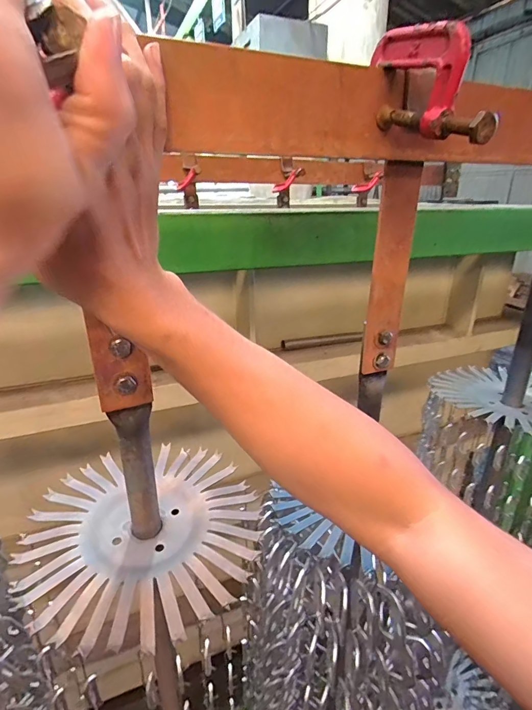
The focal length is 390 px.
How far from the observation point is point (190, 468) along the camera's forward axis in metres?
0.417

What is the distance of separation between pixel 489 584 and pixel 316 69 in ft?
1.103

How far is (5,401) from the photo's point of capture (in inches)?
24.43

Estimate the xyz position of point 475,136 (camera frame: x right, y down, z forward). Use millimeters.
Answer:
(121, -126, 222)

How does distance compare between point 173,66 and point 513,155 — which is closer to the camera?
point 173,66

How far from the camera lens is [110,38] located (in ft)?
0.431

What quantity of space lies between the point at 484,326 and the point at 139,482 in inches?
38.78

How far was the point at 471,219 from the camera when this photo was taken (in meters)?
0.773

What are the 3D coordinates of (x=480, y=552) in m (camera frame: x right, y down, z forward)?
(0.121, 0.111, 0.218)

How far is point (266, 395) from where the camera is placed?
0.236 m

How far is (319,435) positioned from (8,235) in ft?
0.610

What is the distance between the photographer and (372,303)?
36.9 cm

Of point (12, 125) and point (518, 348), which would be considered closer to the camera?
point (12, 125)

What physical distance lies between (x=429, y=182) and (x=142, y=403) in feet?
4.111

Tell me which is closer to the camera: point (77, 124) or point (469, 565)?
point (77, 124)

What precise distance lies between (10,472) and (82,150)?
74.8 centimetres

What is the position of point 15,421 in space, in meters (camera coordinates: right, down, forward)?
(-0.381, 0.101, 0.588)

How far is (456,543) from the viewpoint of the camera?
0.224 metres

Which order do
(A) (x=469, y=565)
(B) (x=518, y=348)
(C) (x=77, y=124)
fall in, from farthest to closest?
(B) (x=518, y=348) → (A) (x=469, y=565) → (C) (x=77, y=124)

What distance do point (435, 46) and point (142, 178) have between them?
200mm

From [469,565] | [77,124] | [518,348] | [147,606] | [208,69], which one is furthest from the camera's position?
[518,348]

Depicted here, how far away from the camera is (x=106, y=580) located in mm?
304

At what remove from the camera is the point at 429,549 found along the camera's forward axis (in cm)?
22.9
